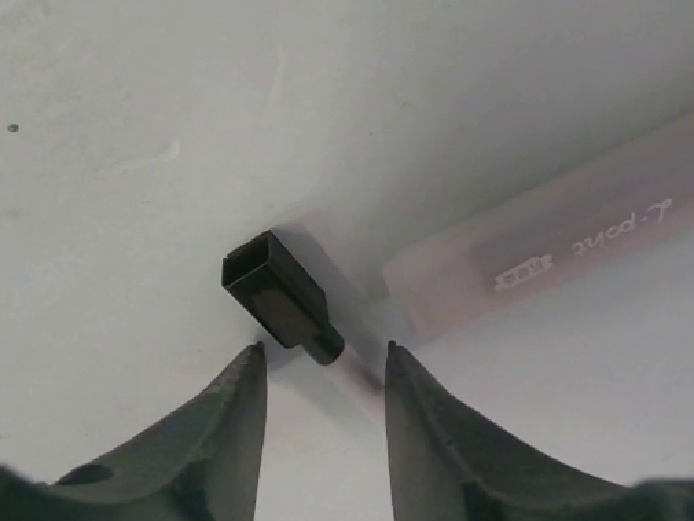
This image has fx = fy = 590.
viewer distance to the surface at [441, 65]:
11.4 centimeters
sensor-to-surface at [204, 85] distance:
11.0 centimeters
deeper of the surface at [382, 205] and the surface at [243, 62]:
the surface at [382, 205]
